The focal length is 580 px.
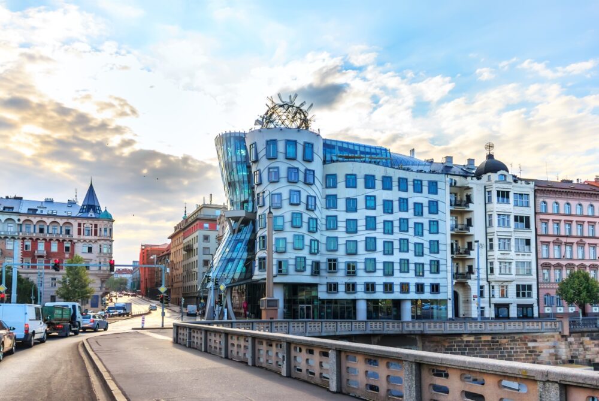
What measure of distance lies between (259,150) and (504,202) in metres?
30.7

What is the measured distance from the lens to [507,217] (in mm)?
70750

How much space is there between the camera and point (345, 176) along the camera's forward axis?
66.4 metres

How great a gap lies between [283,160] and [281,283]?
13.1m

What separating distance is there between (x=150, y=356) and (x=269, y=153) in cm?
4419

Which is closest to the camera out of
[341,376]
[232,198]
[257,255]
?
[341,376]

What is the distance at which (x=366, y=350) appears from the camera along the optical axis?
1059 cm

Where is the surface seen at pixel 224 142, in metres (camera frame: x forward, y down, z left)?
(74.12, -7.35, 9.53)

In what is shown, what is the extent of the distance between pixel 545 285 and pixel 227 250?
39373 mm

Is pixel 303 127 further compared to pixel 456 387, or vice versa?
pixel 303 127

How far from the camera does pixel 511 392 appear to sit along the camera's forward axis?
24.9 feet

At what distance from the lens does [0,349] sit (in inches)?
770

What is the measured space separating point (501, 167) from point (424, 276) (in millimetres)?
17694

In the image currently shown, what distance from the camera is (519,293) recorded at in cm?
7000

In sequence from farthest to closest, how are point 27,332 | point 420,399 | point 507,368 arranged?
point 27,332 → point 420,399 → point 507,368

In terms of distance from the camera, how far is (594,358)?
187ft

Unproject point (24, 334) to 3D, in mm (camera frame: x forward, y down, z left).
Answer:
(26453, 6121, 12555)

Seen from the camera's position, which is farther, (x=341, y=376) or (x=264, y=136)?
(x=264, y=136)

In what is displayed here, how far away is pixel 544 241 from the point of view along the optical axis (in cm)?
7231

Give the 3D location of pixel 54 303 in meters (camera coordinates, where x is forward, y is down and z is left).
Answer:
(41.41, 7.36, 17.51)

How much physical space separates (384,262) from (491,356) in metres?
16.1

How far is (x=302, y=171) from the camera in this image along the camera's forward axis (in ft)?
207

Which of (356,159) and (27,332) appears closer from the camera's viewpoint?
(27,332)
